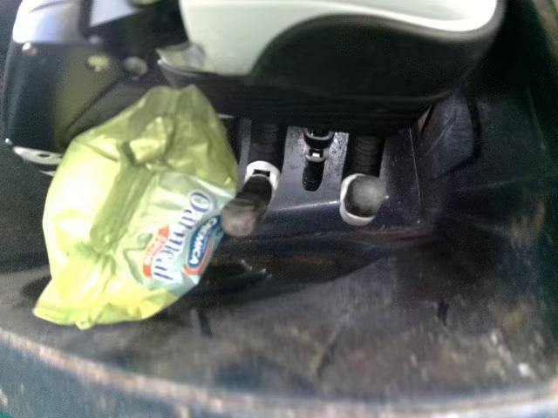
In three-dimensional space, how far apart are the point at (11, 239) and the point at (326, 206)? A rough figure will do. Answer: Approximately 31 cm.
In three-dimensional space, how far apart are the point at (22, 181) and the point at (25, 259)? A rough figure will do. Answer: Approximately 7 cm.
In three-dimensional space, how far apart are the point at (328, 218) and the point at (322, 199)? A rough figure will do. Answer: Approximately 2 cm.
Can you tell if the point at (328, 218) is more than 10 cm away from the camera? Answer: yes
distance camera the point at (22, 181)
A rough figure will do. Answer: It's roughly 21 cm from the lens.
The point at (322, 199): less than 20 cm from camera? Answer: no
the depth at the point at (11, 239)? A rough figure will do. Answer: Around 20 cm.
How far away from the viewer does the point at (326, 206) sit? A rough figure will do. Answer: It's roughly 34 cm from the lens.
